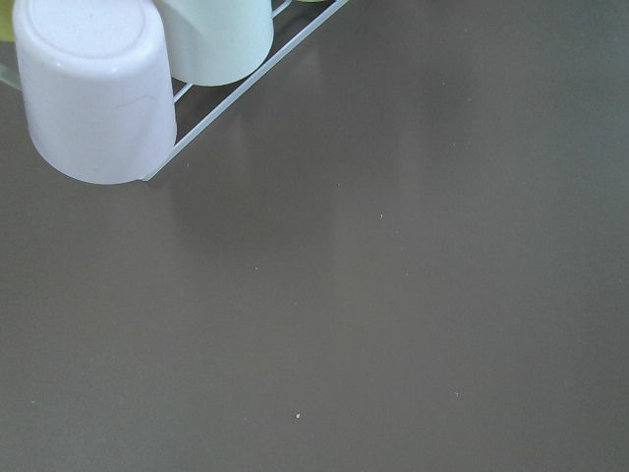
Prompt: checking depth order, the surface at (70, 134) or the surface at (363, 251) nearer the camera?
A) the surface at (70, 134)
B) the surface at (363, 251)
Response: A)

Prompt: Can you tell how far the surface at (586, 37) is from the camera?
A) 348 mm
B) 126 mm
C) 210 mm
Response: A)

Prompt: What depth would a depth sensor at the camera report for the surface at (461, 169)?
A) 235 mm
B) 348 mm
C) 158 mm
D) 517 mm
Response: B)

